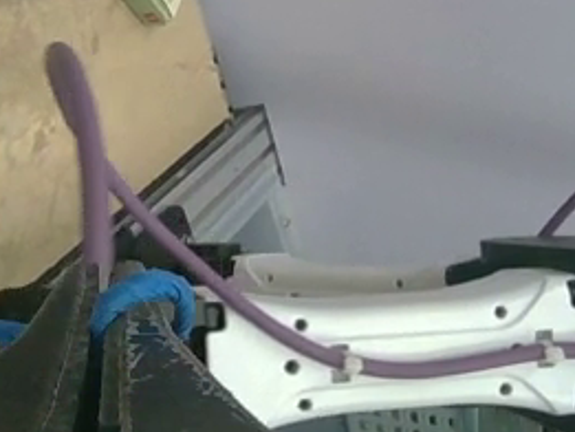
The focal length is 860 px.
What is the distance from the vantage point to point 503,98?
841 millimetres

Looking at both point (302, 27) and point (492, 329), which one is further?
point (302, 27)

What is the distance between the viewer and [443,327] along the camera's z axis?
0.404 meters

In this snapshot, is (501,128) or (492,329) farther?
(501,128)

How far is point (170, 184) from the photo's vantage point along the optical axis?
0.827 m

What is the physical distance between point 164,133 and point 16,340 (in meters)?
0.731

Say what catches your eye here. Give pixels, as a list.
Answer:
- blue cord handle [146,289]

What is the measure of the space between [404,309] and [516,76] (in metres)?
0.485

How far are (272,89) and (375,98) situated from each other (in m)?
0.117

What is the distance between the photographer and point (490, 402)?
41.1 centimetres

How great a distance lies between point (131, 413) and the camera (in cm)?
8.2

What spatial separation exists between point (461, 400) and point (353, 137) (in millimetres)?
550

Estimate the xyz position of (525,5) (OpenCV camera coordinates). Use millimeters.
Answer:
(210, -189, 787)

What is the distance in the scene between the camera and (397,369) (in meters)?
0.395

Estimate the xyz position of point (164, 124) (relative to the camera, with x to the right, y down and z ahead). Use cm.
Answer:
(-12.0, -8.9, 82.2)

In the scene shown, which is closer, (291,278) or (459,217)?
(291,278)

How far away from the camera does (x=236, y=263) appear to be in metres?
0.631

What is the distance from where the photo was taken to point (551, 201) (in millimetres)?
875
